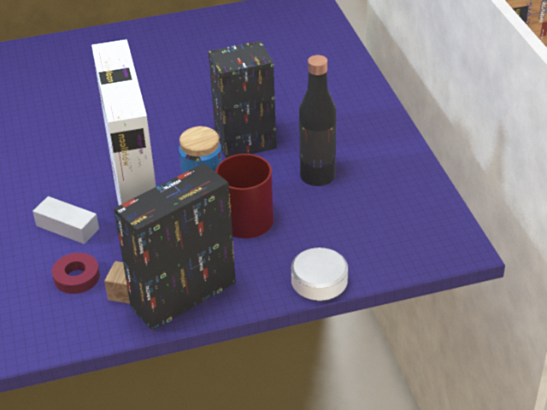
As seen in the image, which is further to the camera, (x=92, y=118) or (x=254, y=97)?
(x=92, y=118)

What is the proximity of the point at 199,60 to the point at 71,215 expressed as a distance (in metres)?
0.521

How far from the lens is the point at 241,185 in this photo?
1717 mm

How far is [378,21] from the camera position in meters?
2.297

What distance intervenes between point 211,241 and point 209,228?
26 millimetres

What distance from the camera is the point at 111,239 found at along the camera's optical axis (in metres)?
1.687

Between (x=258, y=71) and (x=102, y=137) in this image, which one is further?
(x=102, y=137)

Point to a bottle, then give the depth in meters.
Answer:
[317,127], 1.691 meters

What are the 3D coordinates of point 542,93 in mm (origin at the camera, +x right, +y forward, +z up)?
(409, 1606, 170)

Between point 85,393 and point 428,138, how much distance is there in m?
1.117

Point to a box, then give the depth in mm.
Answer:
(244, 98), 1760 mm

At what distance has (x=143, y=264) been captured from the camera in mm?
1449

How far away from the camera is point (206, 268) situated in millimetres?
1542

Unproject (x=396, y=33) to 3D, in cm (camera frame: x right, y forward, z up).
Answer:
(25.5, 219.9, 35.7)

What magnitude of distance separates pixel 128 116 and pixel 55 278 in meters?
0.321

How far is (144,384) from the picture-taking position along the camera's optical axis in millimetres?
2663

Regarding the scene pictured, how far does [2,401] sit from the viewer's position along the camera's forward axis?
2.635m

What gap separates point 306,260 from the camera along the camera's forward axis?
1.590 meters

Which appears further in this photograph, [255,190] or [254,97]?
[254,97]
